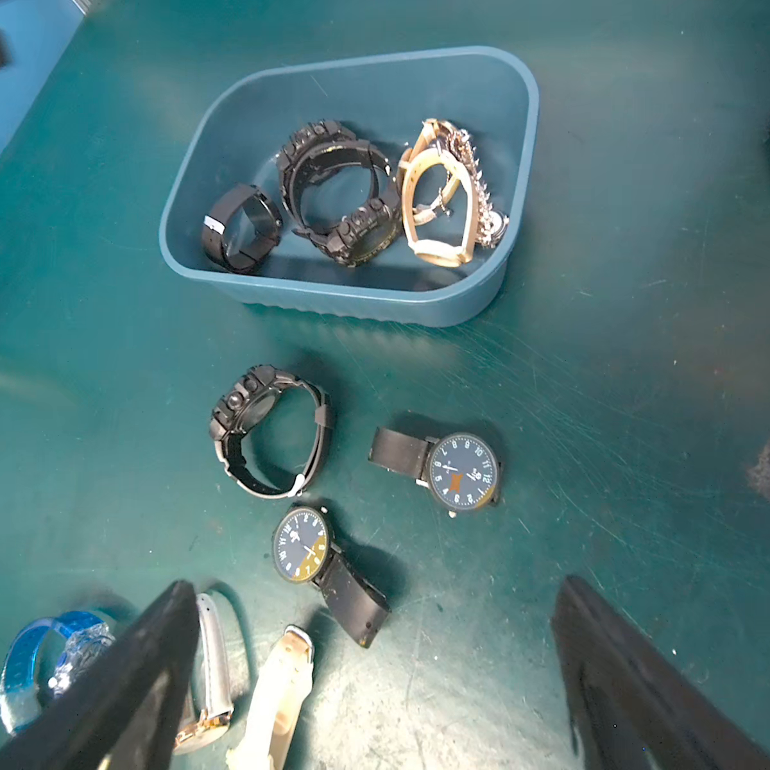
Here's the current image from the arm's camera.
What lateral offset do the fingertips have to make up to be aligned with the black chunky watch near x=270, y=434?

6.7 centimeters to the left

From the tips of the fingers, how far forward along the approach axis is the black chunky watch near x=270, y=434?

18.9 centimeters

